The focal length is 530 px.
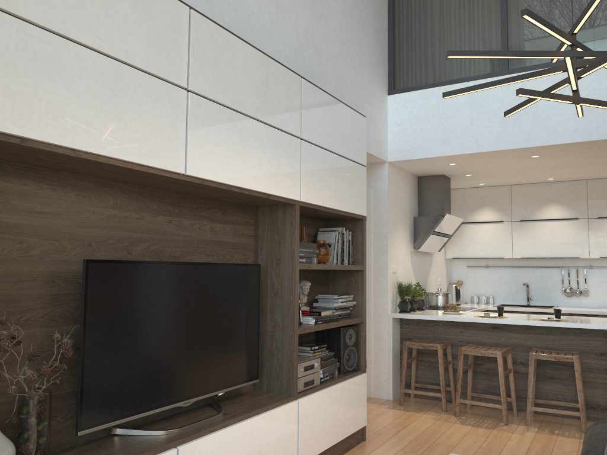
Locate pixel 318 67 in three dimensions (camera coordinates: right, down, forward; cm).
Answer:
(12, -128, 419)

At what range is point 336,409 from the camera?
3522mm

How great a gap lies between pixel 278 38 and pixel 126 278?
85.6 inches

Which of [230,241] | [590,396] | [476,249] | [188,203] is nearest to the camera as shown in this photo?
[188,203]

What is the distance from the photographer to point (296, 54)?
12.8ft

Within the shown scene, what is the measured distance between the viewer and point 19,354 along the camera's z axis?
6.61ft

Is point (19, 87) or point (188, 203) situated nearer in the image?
point (19, 87)

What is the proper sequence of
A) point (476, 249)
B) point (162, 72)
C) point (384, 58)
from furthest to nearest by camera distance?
point (476, 249), point (384, 58), point (162, 72)

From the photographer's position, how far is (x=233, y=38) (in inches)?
106

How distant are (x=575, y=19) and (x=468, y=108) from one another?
115 cm

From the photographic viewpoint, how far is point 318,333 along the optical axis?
3940 mm

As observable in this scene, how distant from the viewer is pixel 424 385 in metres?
5.21

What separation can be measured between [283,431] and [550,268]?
16.6ft

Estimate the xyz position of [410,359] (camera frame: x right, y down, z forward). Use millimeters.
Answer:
(1046, 1290, 5140)

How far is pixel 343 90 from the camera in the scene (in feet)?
15.0

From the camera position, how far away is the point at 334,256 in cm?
382

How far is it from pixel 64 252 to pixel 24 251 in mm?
176

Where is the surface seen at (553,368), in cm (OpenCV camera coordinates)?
(223, 126, 470)

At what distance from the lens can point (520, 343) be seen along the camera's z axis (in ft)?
15.9

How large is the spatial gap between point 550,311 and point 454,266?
1502 mm

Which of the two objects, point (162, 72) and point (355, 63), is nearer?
point (162, 72)

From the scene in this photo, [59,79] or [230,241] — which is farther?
[230,241]

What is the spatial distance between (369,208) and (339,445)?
2562mm
